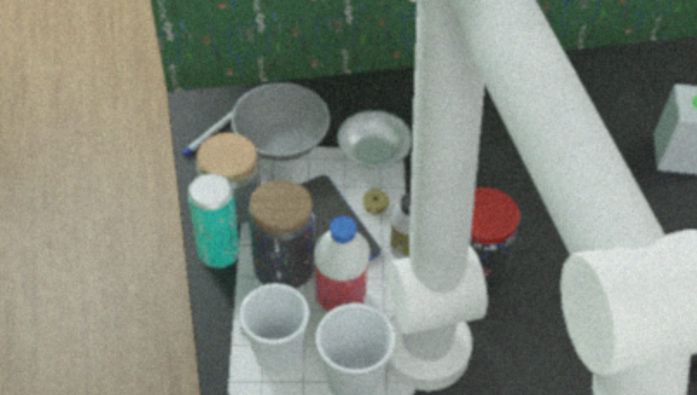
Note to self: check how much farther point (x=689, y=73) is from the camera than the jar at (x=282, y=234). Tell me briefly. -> The difference in camera distance, point (x=689, y=73) minus the jar at (x=282, y=234), is 0.36 meters.
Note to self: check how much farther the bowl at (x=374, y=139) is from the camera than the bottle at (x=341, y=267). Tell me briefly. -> The difference in camera distance, the bowl at (x=374, y=139) minus the bottle at (x=341, y=267), is 0.27 meters.
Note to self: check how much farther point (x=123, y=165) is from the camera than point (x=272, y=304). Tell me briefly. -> The difference in camera distance, point (x=123, y=165) minus point (x=272, y=304), is 1.09 meters.
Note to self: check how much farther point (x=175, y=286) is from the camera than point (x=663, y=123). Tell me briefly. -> The difference in camera distance, point (x=175, y=286) minus point (x=663, y=123), is 0.67 meters.
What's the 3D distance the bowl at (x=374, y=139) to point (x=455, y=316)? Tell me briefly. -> As the crow flies, the bowl at (x=374, y=139) to point (x=455, y=316) is 0.42 meters.
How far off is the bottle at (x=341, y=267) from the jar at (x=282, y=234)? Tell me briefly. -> distance from the jar at (x=282, y=234) to the bottle at (x=341, y=267) is roughly 0.08 meters
